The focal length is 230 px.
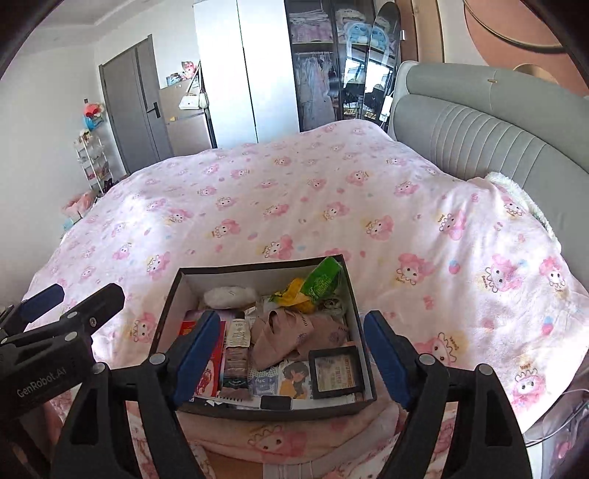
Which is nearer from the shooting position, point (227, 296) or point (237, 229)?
point (227, 296)

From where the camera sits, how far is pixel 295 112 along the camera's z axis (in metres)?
1.80

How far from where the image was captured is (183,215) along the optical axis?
688 millimetres

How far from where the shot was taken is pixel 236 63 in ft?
4.73

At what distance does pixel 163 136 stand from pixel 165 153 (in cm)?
22.2

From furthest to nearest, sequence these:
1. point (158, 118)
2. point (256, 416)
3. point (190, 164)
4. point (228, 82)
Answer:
point (158, 118) → point (228, 82) → point (190, 164) → point (256, 416)

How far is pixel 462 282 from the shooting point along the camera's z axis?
0.34 metres

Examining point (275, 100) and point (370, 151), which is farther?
point (275, 100)

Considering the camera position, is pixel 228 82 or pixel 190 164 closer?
pixel 190 164

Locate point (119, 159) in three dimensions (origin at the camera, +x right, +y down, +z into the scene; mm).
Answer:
(-2306, -1232, 2201)

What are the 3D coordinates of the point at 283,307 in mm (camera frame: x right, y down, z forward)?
(-15, 93, 369)

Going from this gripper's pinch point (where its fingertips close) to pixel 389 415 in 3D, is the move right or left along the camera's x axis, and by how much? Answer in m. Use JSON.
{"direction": "right", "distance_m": 0.136}

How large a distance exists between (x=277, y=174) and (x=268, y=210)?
0.934ft

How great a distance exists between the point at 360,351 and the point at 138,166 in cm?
323.8

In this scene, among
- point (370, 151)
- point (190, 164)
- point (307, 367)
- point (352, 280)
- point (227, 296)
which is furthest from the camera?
point (190, 164)

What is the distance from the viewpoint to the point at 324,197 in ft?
2.31

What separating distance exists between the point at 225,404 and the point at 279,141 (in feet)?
4.17

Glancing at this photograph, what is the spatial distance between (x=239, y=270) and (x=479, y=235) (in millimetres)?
496

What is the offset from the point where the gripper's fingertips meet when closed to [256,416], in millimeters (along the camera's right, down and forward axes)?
(-51, 193, 122)

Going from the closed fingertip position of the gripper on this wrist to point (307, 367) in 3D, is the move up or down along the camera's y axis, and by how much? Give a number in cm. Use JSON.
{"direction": "down", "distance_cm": 13.4}

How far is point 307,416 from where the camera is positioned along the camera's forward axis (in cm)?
24.6

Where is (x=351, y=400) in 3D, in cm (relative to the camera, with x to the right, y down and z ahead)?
(7.9, 20.1, 25.1)

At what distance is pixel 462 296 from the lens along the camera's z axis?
321 mm

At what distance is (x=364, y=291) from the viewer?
0.43 m

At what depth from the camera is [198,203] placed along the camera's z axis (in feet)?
2.50

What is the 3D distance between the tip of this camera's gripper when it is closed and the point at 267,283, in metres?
0.28

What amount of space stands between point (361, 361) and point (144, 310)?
18.27 inches
